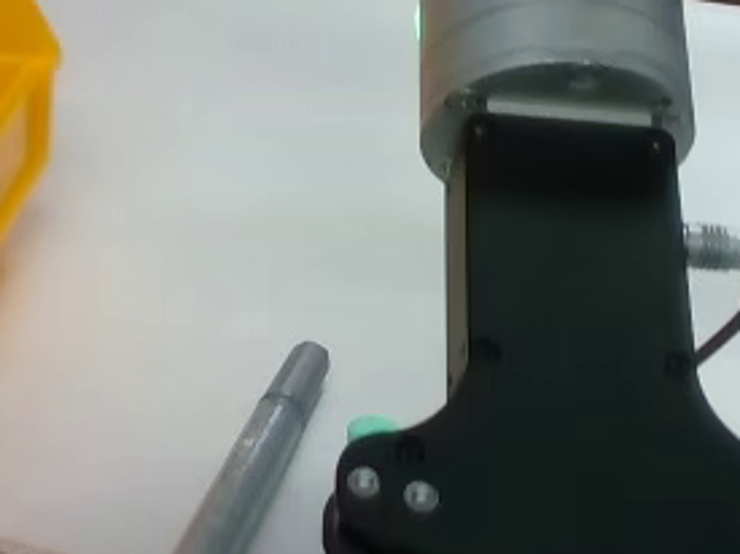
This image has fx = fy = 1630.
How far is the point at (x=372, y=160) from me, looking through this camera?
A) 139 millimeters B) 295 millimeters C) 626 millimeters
C

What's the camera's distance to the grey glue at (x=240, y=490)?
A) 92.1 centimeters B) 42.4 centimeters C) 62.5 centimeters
B

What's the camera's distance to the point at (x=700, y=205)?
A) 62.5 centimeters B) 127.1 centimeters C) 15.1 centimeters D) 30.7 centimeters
A

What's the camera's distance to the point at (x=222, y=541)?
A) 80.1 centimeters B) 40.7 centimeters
B

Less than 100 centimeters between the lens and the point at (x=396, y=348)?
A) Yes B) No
A

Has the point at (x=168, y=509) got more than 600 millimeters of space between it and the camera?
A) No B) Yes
A

